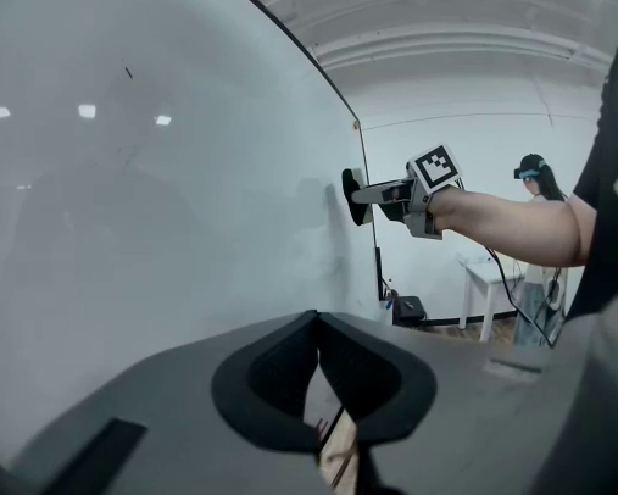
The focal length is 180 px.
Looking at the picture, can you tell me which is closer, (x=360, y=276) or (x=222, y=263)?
(x=222, y=263)

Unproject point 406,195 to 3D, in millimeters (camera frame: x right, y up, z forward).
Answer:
(170, 87, 288)

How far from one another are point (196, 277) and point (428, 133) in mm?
2212

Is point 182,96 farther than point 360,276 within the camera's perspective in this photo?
No

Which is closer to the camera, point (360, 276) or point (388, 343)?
point (388, 343)

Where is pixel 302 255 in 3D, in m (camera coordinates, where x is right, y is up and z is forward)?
(-0.009, -0.012, 0.278)

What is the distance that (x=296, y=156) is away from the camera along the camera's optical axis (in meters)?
0.268

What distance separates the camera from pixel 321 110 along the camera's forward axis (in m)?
0.358

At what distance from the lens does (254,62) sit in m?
0.173

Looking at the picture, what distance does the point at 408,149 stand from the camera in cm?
158.5

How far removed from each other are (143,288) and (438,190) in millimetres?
373

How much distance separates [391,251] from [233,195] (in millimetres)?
1849

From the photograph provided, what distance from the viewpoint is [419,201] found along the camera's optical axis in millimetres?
269

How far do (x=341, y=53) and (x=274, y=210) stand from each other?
2030 mm

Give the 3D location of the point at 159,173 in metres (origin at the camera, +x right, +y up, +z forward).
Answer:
(-0.112, 0.051, 0.107)

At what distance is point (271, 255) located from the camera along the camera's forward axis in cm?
21.8

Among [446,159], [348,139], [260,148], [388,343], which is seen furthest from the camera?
[348,139]

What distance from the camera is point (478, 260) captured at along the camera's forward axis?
54.15 inches

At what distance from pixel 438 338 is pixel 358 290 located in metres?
0.489

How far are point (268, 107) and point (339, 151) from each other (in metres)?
0.287

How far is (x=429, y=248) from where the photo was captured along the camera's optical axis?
158.7 cm

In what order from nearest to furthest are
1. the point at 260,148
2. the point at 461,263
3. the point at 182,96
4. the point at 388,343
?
the point at 388,343, the point at 182,96, the point at 260,148, the point at 461,263

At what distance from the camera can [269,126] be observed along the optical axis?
0.693 feet
